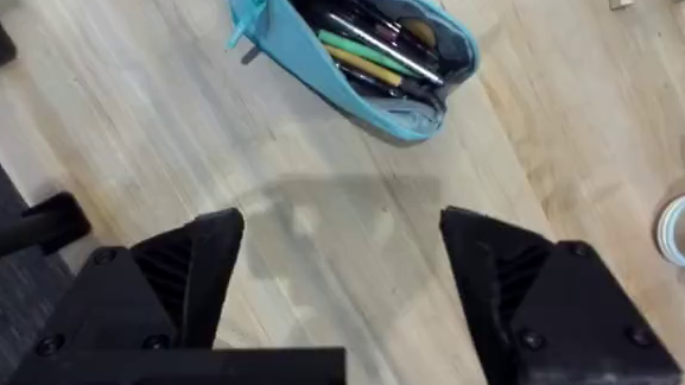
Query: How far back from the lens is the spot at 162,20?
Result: 41.1 cm
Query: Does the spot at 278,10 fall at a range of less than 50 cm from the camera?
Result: yes
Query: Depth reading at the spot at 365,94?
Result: 40.3 cm
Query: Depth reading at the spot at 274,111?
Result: 42.9 cm
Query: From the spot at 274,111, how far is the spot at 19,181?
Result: 25.3 cm
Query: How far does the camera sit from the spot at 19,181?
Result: 41.4 cm
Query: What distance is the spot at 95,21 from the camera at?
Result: 40.5 cm
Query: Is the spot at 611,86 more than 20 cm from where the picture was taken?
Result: yes
